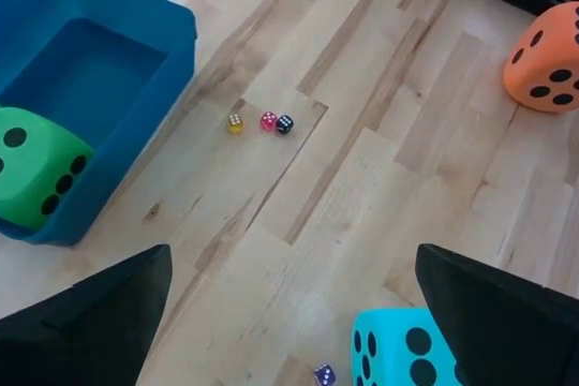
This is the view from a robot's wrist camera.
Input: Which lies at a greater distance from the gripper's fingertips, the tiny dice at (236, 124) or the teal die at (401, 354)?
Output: tiny dice
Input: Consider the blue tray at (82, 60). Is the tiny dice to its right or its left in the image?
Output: right
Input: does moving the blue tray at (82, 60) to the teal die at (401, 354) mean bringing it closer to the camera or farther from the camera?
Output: closer
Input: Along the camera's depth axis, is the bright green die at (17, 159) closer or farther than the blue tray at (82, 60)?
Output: closer
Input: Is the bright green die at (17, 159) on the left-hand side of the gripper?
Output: yes
